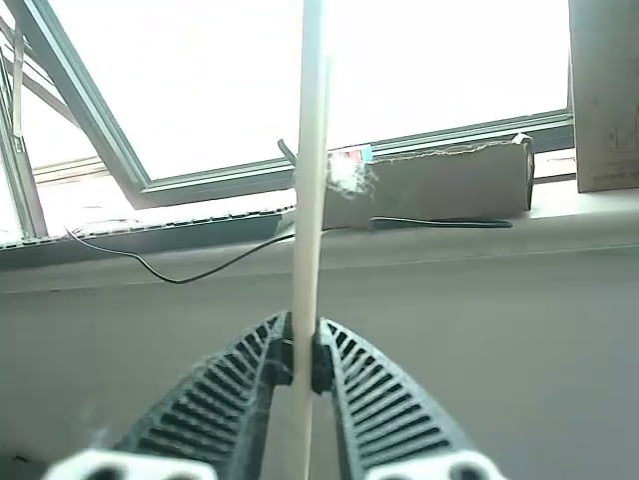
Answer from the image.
**depth from camera for the chopstick at x=311, y=199
Options: 11.9 cm | 6.9 cm | 4.0 cm**
11.9 cm

**i need the depth for pixel x=355, y=454
Options: 1.9 cm | 4.0 cm | 16.7 cm | 8.1 cm**
8.1 cm

**Of pixel x=275, y=17 and pixel x=98, y=313, which one is farther from the camera?
Options: pixel x=275, y=17 | pixel x=98, y=313**
pixel x=275, y=17

**Nearer to camera: pixel x=148, y=352, or pixel x=176, y=156?
Options: pixel x=148, y=352 | pixel x=176, y=156**
pixel x=148, y=352

**Is pixel x=344, y=159 nearer to the point the photo was taken from than pixel x=376, y=138?
Options: No | Yes**
Yes

**Report the point-to-point distance between pixel x=176, y=156 and the chopstick at x=311, y=199.
Options: 152.6 cm | 83.1 cm**
83.1 cm

**Find the real distance, not the image one, between pixel x=376, y=138 and pixel x=148, y=352.
Options: 48.0 cm | 71.0 cm | 32.4 cm | 105.1 cm**
48.0 cm

